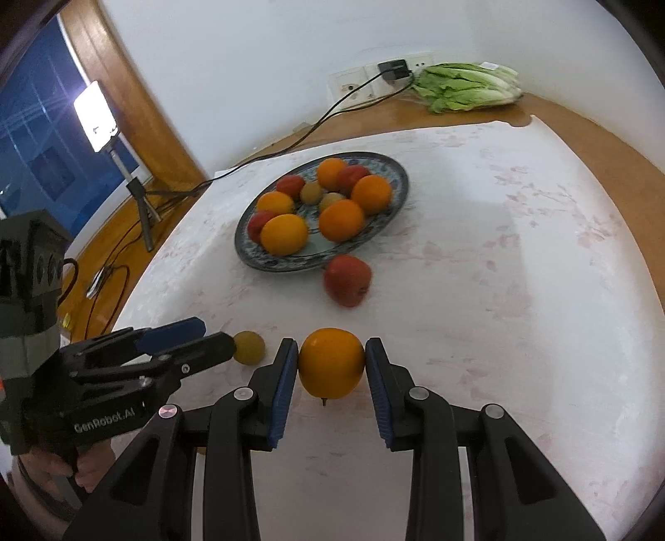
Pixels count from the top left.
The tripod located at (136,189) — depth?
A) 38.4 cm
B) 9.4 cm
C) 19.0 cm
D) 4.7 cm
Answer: A
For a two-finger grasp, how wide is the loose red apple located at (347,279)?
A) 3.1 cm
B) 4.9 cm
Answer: A
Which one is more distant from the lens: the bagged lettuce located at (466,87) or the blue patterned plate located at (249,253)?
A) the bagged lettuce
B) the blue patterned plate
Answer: A
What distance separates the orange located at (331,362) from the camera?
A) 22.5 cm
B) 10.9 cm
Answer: B
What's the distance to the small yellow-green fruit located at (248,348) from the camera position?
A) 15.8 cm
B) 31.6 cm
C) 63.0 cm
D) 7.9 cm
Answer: A
